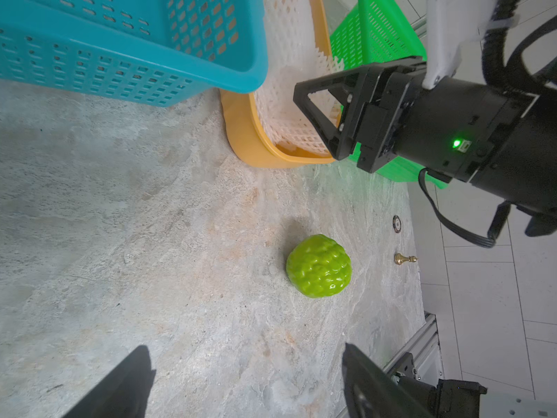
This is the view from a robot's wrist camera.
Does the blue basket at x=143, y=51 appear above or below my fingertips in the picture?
Above.
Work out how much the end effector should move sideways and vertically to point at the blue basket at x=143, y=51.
Left: 5.5cm, up: 10.6cm.
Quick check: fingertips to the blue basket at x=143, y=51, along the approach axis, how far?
8.3cm.
